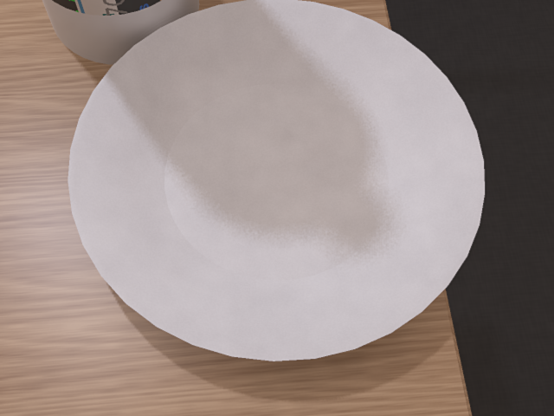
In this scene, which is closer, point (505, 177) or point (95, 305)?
point (95, 305)

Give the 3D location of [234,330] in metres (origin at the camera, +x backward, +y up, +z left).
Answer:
(-0.298, -0.054, 0.019)

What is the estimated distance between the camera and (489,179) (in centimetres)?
132.6

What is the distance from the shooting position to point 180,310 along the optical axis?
0.987 ft

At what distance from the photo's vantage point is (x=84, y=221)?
31.4cm

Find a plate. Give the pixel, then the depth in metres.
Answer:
[276,179], 0.349 metres

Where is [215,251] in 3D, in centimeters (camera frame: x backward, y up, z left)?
(-33.0, -2.1, 3.0)

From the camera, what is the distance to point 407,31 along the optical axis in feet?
4.882

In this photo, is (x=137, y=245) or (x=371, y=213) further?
(x=371, y=213)

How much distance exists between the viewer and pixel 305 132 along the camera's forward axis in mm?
362

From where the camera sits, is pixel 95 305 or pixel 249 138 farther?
pixel 249 138

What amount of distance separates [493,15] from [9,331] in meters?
1.434

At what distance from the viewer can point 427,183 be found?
341mm

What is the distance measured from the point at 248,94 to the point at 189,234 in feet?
0.293

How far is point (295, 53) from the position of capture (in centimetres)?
37.7

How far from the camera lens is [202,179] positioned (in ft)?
1.140

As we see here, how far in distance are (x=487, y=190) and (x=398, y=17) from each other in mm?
454

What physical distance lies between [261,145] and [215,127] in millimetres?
27
